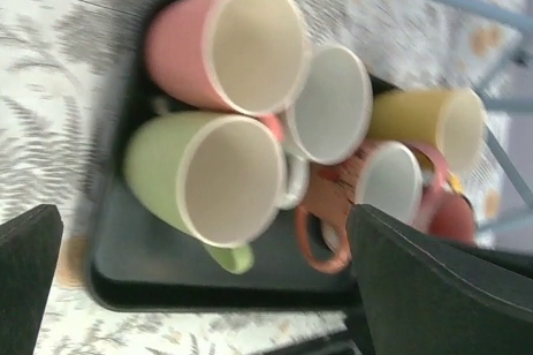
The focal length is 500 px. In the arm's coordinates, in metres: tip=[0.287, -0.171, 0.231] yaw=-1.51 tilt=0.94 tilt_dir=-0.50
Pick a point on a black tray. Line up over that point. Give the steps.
Black tray: pixel (152, 270)
Spot straight below the gripper: (15, 141)
Offset right in the picture ~ 0.100 m
Offset up in the picture ~ -0.110 m
Picture right, in the arm's axes = (cos(yaw), sin(yaw)) = (cos(-1.51), sin(-1.51)) = (0.061, -0.998)
Picture up, in the arm's axes = (-sin(yaw), cos(yaw)) = (0.998, 0.061)
Move = offset right * picture right + offset up * picture up = 0.100 * (0.061, -0.998) + (-0.110) * (0.998, 0.061) = (-0.104, -0.107) m
Target = tip + move = (0.287, -0.171) + (-0.104, -0.107) = (0.183, -0.278) m
Length of the move = sqrt((-0.104)**2 + (-0.107)**2) = 0.149 m
Lined up before the move (within 0.02 m)? 0.149 >= 0.02, so no
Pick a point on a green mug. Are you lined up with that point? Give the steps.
Green mug: pixel (173, 157)
Spot straight below the gripper: (15, 141)
Offset right in the picture ~ 0.067 m
Offset up in the picture ~ -0.005 m
Picture right, in the arm's axes = (cos(yaw), sin(yaw)) = (cos(-1.51), sin(-1.51)) = (0.061, -0.998)
Picture up, in the arm's axes = (-sin(yaw), cos(yaw)) = (0.998, 0.061)
Move = offset right * picture right + offset up * picture up = 0.067 * (0.061, -0.998) + (-0.005) * (0.998, 0.061) = (-0.001, -0.067) m
Target = tip + move = (0.287, -0.171) + (-0.001, -0.067) = (0.286, -0.238) m
Length of the move = sqrt((-0.001)**2 + (-0.067)**2) = 0.067 m
Lined up (within 0.02 m)? 0.067 >= 0.02, so no
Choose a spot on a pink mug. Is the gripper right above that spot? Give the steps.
Pink mug: pixel (227, 47)
Spot straight below the gripper: (15, 141)
Offset right in the picture ~ 0.147 m
Offset up in the picture ~ 0.065 m
Picture right, in the arm's axes = (cos(yaw), sin(yaw)) = (cos(-1.51), sin(-1.51)) = (0.061, -0.998)
Picture up, in the arm's axes = (-sin(yaw), cos(yaw)) = (0.998, 0.061)
Move = offset right * picture right + offset up * picture up = 0.147 * (0.061, -0.998) + 0.065 * (0.998, 0.061) = (0.074, -0.143) m
Target = tip + move = (0.287, -0.171) + (0.074, -0.143) = (0.361, -0.314) m
Length of the move = sqrt(0.074**2 + (-0.143)**2) = 0.161 m
Lined up (within 0.02 m)? 0.161 >= 0.02, so no
